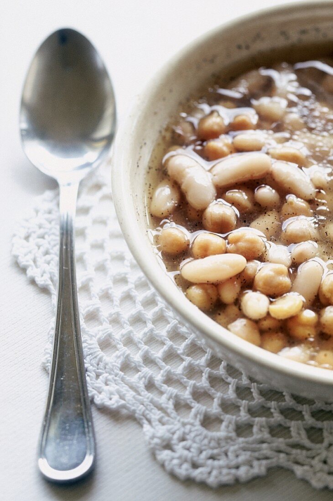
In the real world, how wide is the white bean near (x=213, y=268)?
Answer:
1.0 cm
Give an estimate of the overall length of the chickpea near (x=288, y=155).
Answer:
1.5 cm
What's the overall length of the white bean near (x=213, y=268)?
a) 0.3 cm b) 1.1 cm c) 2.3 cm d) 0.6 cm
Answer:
c)
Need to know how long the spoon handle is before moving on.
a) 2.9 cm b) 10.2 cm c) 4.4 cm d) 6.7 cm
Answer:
b)
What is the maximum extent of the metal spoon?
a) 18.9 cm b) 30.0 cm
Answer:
a)
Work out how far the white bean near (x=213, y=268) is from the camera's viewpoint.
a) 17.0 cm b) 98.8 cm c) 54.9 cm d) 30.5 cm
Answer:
d)
